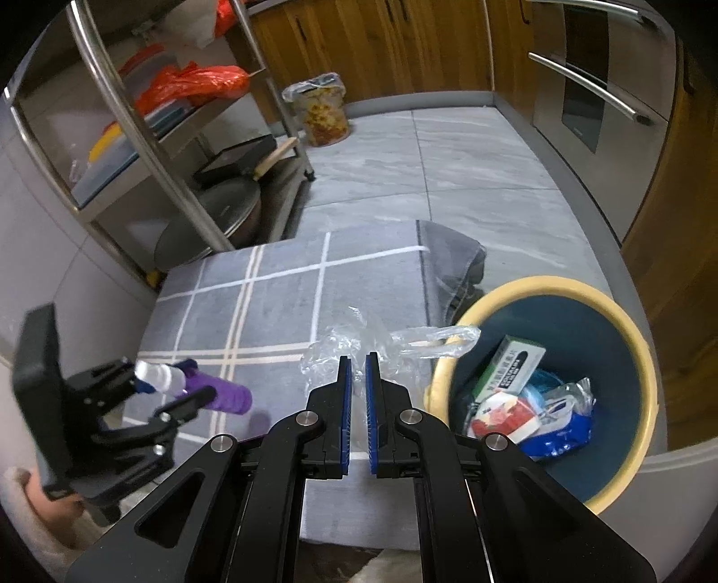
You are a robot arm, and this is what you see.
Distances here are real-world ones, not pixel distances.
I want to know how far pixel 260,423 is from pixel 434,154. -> 976 millimetres.
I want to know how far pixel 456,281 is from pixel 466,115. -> 1099 millimetres.
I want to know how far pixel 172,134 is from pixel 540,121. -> 1030 millimetres.
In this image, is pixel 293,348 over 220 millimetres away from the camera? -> Yes.
